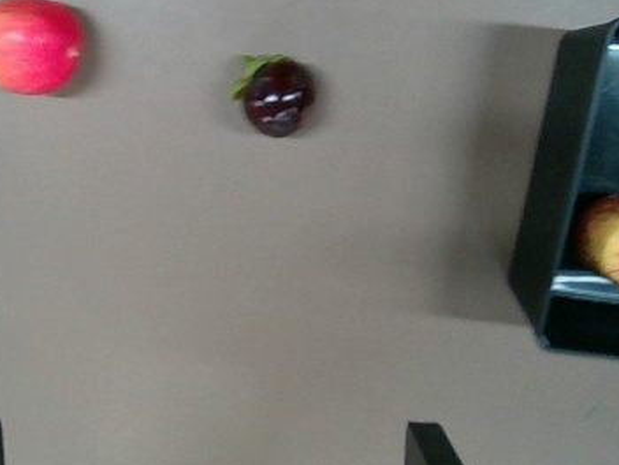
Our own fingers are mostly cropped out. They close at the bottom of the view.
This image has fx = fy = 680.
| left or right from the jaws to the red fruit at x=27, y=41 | left |
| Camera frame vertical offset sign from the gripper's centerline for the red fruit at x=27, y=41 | up |
